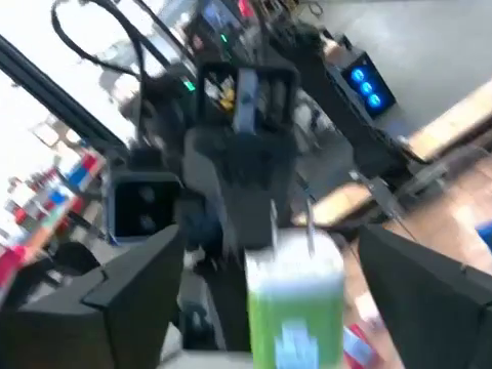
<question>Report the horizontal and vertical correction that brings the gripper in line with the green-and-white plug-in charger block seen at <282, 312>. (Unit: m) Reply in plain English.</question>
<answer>0.01 metres right and 0.04 metres down, roughly.</answer>
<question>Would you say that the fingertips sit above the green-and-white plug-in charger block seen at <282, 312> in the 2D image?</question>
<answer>Yes.</answer>
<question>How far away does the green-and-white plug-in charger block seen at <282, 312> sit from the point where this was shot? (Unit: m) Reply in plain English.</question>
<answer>Approximately 0.14 metres.</answer>
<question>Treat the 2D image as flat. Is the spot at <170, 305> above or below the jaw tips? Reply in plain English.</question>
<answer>In the 2D image, the spot at <170, 305> is below the jaw tips.</answer>
